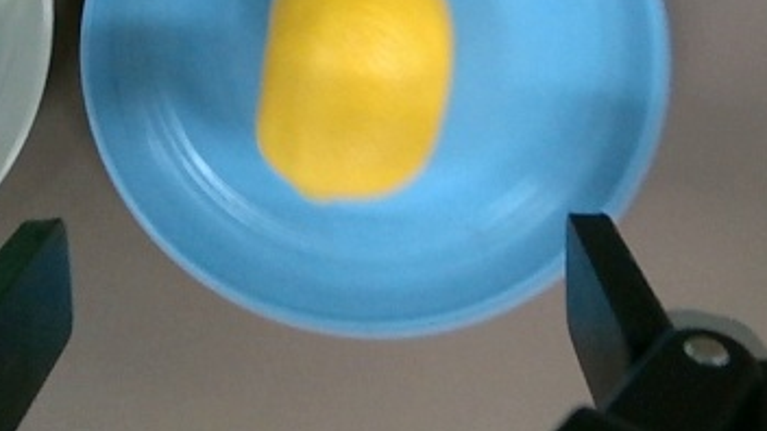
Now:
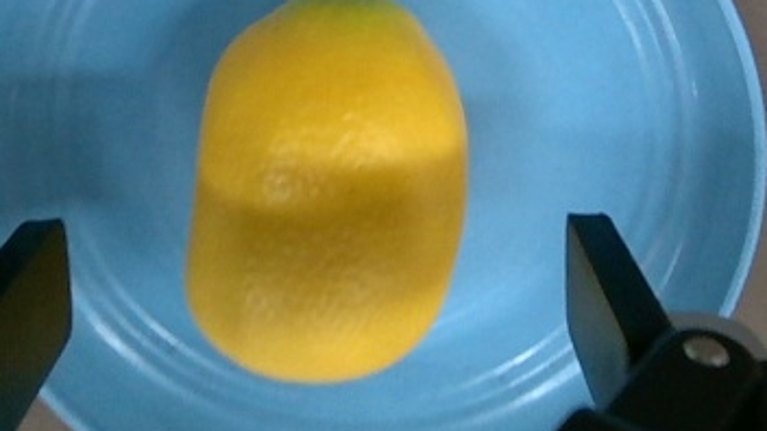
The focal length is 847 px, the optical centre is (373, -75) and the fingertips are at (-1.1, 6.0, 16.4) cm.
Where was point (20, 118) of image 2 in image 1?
[134, 26]
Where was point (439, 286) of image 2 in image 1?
[431, 131]
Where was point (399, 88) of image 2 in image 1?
out of view
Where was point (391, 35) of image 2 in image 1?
out of view
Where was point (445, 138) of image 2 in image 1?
[438, 30]
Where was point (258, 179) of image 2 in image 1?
[312, 52]
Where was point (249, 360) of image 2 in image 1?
[302, 173]
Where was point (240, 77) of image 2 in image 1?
out of view
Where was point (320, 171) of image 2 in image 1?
[354, 47]
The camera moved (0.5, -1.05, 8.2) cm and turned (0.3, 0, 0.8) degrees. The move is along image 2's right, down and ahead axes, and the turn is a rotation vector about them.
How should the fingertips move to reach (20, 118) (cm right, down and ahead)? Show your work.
In image 1: (134, 26)
Lens distortion: small
Without the rotation = (134, 26) rotated by (-0.3, 0, -0.8) degrees = (135, 34)
Shift in x = 135 − 20 = 115 px
Pixels from centre = 135 − 373 = -238 px
Depth = (focal length × move right − pixels from centre × move ahead) ÷ shift = (847 × 0.5 − (-238) × 8.2) ÷ 115 = (423.5 − (-1951.6)) ÷ 115 = 2375.1 ÷ 115 = 20.7 cm
Right of the camera ≈ -8.7 cm
Down from the camera ≈ 4.8 cm
Offset = (right, down, depth) − fingertips = (-8.7, 4.8, 20.7) − (-1.1, 6.0, 16.4) = (-7.6, -1.2, 4.3) cm
If I closed now, would that point be between the fingertips? no
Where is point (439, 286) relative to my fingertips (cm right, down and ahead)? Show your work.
In image 1: (431, 131)
Lens distortion: small
Without the rotation = (431, 131) rotated by (-0.3, 0, -0.8) degrees = (434, 135)
Shift in y = 135 − 286 = -151 px
Pixels from centre = 135 − (-75) = 210 px
Depth = (focal length × move down − pixels from centre × move ahead) ÷ shift = (847 × (-1.05) − 210 × 8.2) ÷ (-151) = (-889.35 − 1722) ÷ (-151) = -2611.35 ÷ (-151) = 17.3 cm
Right of the camera = (x − centre x) × depth ÷ focal length = (439 − 373) × 17.3 ÷ 847 = 1.3 cm
Down from the camera = (y − centre y) × depth ÷ focal length = (286 − (-75)) × 17.3 ÷ 847 = 7.4 cm
Offset = (right, down, depth) − fingertips = (1.3, 7.4, 17.3) − (-1.1, 6.0, 16.4) = (2.4, 1.4, 0.9) cm
If I closed now, would that point be between the fingertips? maybe
